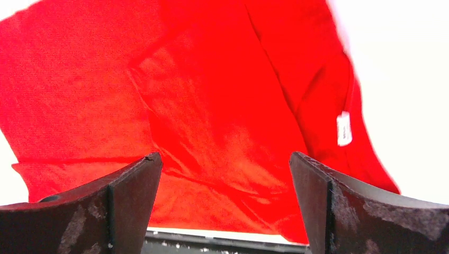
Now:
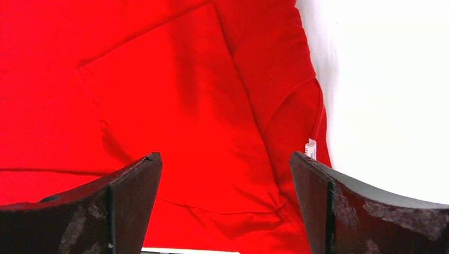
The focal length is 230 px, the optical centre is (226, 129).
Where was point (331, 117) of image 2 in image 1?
[364, 89]
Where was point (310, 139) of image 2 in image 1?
[343, 111]
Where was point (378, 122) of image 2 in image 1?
[419, 89]
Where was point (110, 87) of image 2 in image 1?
[156, 83]
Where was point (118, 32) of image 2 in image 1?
[160, 33]
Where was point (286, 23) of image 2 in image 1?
[308, 1]
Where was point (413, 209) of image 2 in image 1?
on the gripper
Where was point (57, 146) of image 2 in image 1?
[117, 139]
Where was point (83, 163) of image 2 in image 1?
[138, 153]
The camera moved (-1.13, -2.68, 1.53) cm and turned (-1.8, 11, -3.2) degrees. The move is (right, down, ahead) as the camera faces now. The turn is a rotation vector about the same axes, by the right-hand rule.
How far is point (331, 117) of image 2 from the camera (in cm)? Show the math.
Same point in image 1: (364, 89)
Lens distortion: small
Without the rotation = (364, 89) rotated by (1.8, -11, 3.2) degrees = (312, 91)
Disparity in y = 91 - 117 = -26 px
Pixels from centre = 91 - 129 = -38 px
Depth = (focal length × move down - pixels from centre × move ahead) / disparity = (230 × (-2.68) - (-38) × 1.53) / (-26) = (-616.4 - (-58.14)) / (-26) = -558.26 / (-26) = 21.5 cm
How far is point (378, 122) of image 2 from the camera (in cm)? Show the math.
Same point in image 1: (419, 89)
Lens distortion: small
Without the rotation = (419, 89) rotated by (1.8, -11, 3.2) degrees = (356, 95)
Disparity in y = 95 - 122 = -27 px
Pixels from centre = 95 - 129 = -34 px
Depth = (focal length × move down - pixels from centre × move ahead) / disparity = (230 × (-2.68) - (-34) × 1.53) / (-27) = (-616.4 - (-52.02)) / (-27) = -564.38 / (-27) = 20.9 cm
